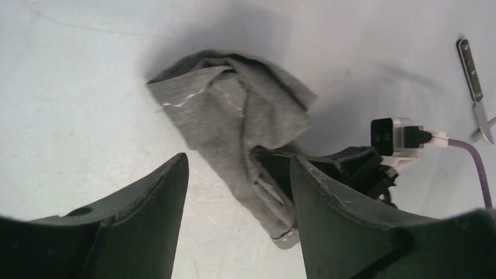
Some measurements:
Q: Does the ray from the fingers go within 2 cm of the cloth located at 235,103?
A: no
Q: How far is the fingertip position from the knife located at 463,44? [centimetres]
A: 38.6 cm
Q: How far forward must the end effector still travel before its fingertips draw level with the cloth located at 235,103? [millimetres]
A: 94 mm
